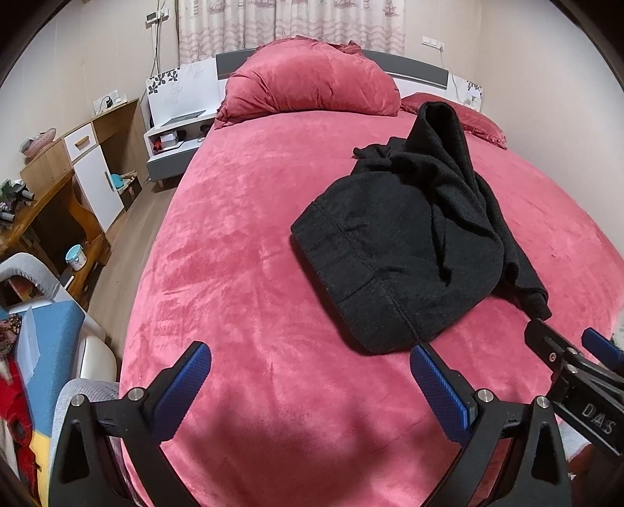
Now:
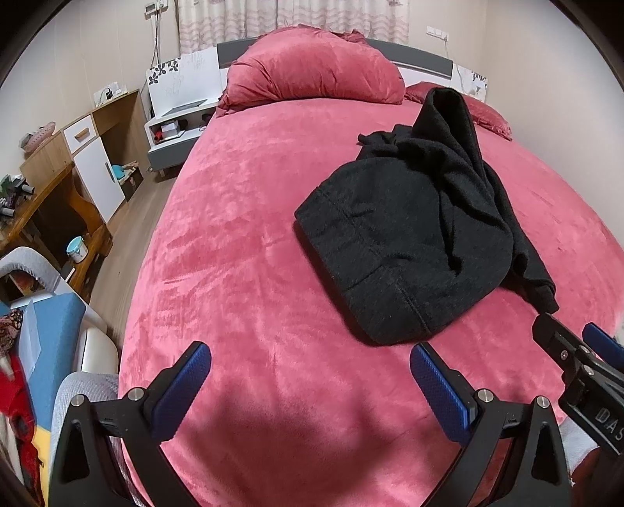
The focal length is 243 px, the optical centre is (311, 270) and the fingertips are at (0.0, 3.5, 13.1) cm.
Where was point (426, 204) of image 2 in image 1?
[418, 217]
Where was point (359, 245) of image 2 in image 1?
[352, 259]
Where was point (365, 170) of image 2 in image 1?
[359, 185]
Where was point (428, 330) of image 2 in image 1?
[419, 339]
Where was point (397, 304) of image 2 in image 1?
[389, 314]
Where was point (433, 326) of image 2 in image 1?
[424, 335]
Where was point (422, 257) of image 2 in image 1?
[413, 269]
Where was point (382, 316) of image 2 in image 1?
[374, 327]
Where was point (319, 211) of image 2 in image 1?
[314, 226]
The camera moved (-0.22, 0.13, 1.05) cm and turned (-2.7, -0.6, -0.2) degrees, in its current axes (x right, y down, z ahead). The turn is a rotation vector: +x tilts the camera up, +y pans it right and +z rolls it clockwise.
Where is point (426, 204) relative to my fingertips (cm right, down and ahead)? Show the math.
Match in image 1: (418, 217)
Lens distortion: too large to triangulate
Depth ~ 26.9 cm
Right of the camera ~ 14.3 cm
Down from the camera ~ -8.2 cm
Offset = (right, down, depth) - fingertips = (14.3, -8.2, 26.9) - (0.0, 3.5, 13.1) = (14.3, -11.7, 13.8) cm
Between the fingers? no
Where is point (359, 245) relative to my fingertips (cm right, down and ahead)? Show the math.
Match in image 1: (352, 259)
Lens distortion: small
With the camera's turn undone = (352, 259) rotated by (2.7, 0.6, 0.2) degrees = (355, 248)
Parallax in x = 355 - 359 = -4 px, too small to triangulate
Depth ~ 24.0 cm
Right of the camera = (x - centre x) * depth / focal length = (359 - 311) * 24.0 / 243 = 4.7 cm
Down from the camera = (y - centre y) * depth / focal length = (245 - 270) * 24.0 / 243 = -2.5 cm
Offset = (right, down, depth) - fingertips = (4.7, -2.5, 24.0) - (0.0, 3.5, 13.1) = (4.7, -6.0, 10.9) cm
Between the fingers? no
